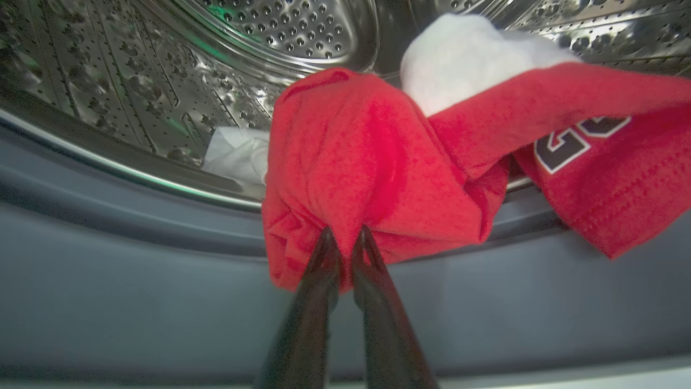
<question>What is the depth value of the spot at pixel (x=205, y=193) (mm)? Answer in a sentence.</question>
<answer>Relative to the camera, the spot at pixel (x=205, y=193) sits at a depth of 150 mm.</answer>
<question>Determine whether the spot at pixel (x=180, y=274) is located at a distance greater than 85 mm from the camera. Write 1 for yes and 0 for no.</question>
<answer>1</answer>
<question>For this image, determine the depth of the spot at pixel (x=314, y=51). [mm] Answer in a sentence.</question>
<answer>From the lens, the spot at pixel (x=314, y=51) is about 344 mm away.</answer>
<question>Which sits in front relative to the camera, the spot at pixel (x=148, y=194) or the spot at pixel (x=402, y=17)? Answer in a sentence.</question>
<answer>Checking the spot at pixel (x=148, y=194) against the spot at pixel (x=402, y=17), the one with less depth is the spot at pixel (x=148, y=194).</answer>
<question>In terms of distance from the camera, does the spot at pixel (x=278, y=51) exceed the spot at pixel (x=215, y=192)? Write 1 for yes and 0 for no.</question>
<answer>1</answer>
